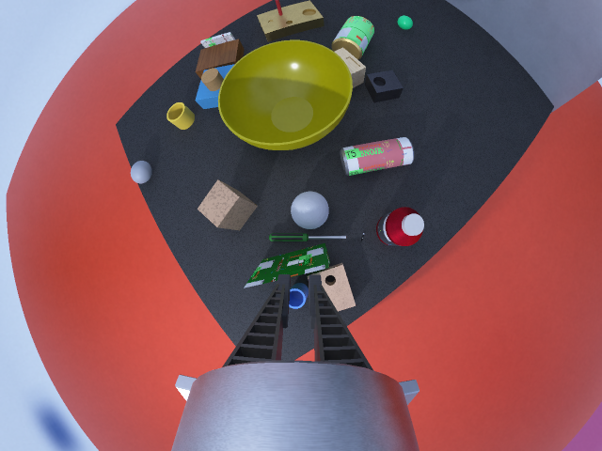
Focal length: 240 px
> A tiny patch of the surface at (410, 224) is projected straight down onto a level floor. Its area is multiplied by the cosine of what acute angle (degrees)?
1
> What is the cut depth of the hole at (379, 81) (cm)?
1.3
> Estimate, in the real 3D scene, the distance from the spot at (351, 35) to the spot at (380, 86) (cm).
14.1
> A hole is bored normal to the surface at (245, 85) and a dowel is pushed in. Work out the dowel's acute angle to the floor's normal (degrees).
60
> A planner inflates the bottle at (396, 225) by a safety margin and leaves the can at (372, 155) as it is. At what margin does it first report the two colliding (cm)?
8.2
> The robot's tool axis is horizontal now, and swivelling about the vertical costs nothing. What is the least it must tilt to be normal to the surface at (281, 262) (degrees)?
14
